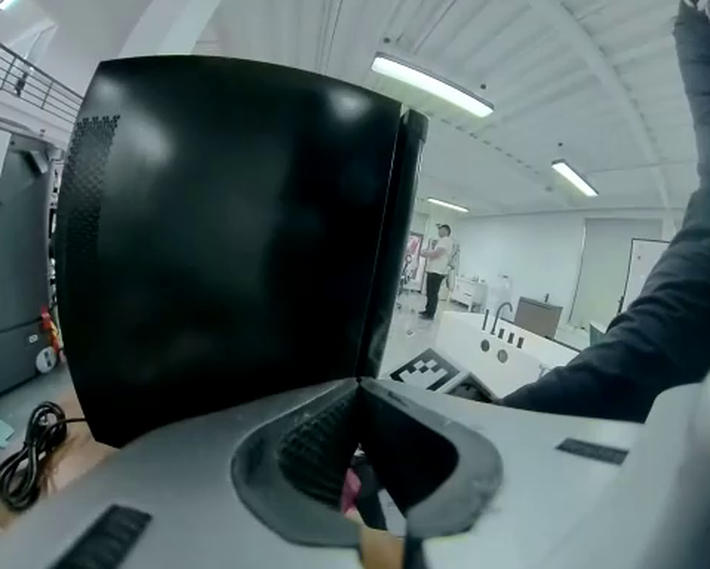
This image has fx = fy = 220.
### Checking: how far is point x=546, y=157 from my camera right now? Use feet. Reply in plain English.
7.7 feet.

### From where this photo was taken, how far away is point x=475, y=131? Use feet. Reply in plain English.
That's 7.8 feet.

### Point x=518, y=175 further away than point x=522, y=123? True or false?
true

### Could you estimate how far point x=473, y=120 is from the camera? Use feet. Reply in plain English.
Somewhere near 7.1 feet.

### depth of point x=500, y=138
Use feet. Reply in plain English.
The camera is 7.7 feet from point x=500, y=138.

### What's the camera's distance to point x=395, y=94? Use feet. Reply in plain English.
About 6.7 feet.

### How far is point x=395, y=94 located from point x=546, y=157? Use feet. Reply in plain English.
7.8 feet or so.

